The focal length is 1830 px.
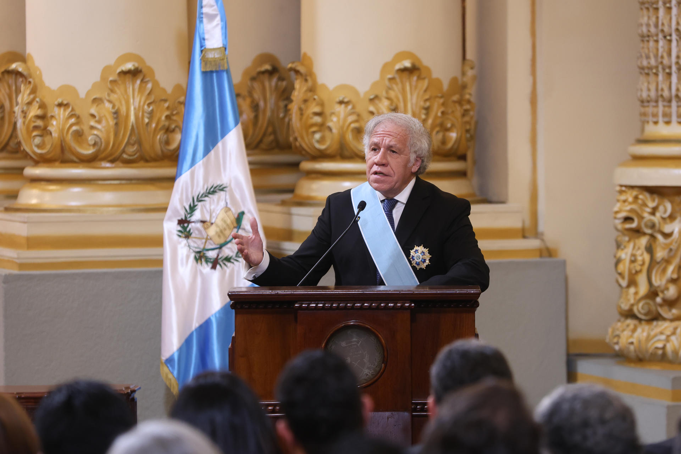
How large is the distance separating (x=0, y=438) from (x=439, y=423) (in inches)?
34.8

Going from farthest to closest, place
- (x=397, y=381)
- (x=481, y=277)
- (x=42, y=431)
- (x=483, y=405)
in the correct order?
(x=481, y=277) → (x=397, y=381) → (x=42, y=431) → (x=483, y=405)

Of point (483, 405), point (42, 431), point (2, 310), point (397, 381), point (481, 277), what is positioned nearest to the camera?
point (483, 405)

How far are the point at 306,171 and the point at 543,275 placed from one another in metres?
1.59

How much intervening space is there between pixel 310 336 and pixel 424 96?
16.8 ft

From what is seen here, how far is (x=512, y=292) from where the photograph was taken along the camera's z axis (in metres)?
10.5

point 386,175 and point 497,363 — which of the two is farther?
point 386,175

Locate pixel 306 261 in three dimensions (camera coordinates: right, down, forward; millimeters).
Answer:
(-135, 141, 7375)

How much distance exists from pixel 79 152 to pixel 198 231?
1212 millimetres

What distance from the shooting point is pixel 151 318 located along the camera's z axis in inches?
407

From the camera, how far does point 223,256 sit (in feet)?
31.7

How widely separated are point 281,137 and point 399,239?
5113 mm

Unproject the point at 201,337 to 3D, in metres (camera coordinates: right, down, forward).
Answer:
(-0.72, 0.57, 9.52)

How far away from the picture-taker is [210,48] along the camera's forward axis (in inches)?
379

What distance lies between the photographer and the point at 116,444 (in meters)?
2.74

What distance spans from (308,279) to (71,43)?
3841mm

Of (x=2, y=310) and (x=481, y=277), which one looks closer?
(x=481, y=277)

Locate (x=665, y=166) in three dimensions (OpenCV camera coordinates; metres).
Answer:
(1.74, -0.32, 9.82)

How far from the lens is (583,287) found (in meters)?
10.9

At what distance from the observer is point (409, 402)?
5.49 m

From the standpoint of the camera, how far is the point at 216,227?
9680mm

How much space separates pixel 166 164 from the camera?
35.9 feet
